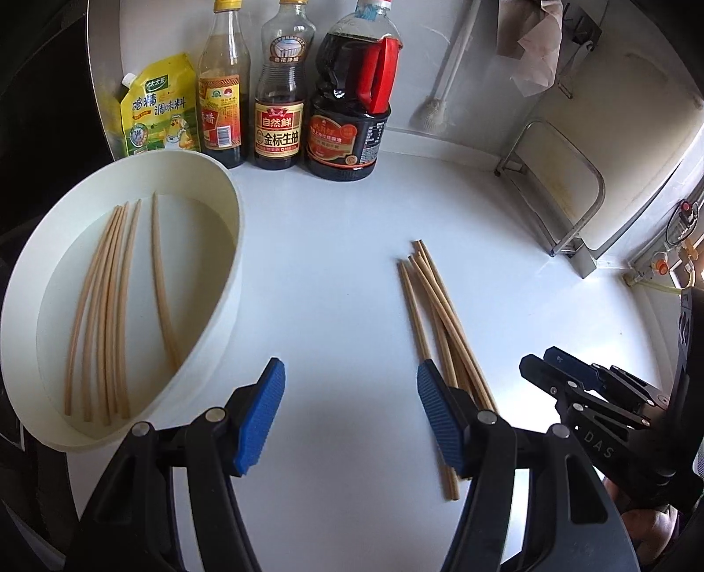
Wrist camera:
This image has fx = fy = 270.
Question: Could you check if the point at [472, 86] is closer to the camera than 220 mm?
Answer: No.

Question: Is the point at [196, 282] at a shallower depth than the point at [241, 168]?
Answer: Yes.

Question: From the camera's viewpoint, is the point at [148, 237] closer in than the point at [466, 429]?
Answer: No.

